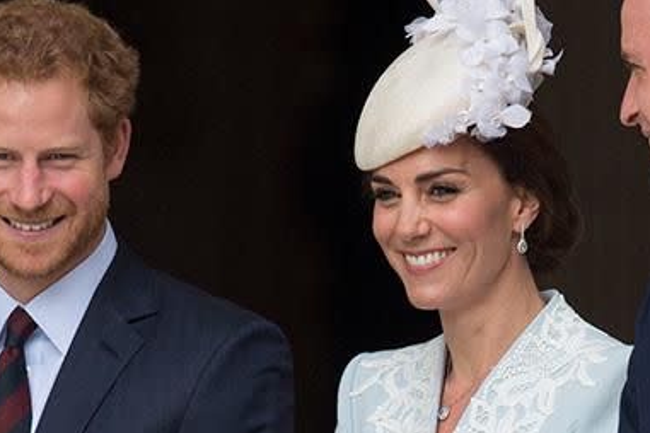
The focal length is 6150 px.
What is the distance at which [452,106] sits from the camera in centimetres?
984

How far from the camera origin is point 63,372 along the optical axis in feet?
32.0

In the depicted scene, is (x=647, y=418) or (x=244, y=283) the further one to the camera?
(x=244, y=283)

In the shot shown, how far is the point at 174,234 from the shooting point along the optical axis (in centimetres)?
1515

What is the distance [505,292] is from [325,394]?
532 centimetres

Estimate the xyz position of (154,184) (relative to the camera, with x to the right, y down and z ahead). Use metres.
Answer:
(-0.42, -0.08, 15.13)

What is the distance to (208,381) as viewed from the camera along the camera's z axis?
963cm

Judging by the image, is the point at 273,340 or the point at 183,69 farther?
the point at 183,69

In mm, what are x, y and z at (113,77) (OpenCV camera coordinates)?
(-338, -222, 9831)

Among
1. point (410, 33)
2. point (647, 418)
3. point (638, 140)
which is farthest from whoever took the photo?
point (638, 140)

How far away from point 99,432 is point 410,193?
2.16ft

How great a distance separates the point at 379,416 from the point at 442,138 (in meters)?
0.59

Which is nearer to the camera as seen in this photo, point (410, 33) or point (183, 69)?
point (410, 33)

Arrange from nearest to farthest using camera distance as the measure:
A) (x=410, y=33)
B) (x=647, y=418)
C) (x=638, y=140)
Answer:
(x=647, y=418), (x=410, y=33), (x=638, y=140)

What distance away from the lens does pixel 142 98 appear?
15.1 meters

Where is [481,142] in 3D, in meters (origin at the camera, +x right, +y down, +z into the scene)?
(0.25, -0.12, 9.89)

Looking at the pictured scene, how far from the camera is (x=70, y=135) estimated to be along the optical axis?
967 centimetres

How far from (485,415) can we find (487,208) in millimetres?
339

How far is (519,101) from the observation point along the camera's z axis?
9.90 metres

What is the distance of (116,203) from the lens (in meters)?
15.1

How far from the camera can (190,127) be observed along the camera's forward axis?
15074 mm

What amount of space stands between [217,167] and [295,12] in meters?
0.43

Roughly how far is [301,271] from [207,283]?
9.4 inches
